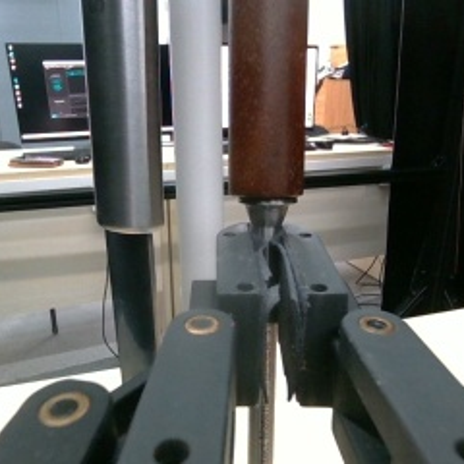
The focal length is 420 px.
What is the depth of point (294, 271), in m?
0.087
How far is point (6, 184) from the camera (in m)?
1.187
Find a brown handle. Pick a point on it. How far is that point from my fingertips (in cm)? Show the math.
Where the fingertips would meet: pixel (262, 256), depth ≈ 11.2 cm
Brown handle: pixel (269, 22), depth ≈ 9.4 cm
Ahead = object depth - fingertip depth = 9.4 - 11.2 = -1.8 cm
Right of the fingertips ≈ 0.0 cm
Down from the fingertips ≈ -5.4 cm
Distance = √(ahead² + right² + down²) = √((-1.8)² + 0.0² + (-5.4)²) = 5.7 cm
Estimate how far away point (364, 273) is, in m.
2.067
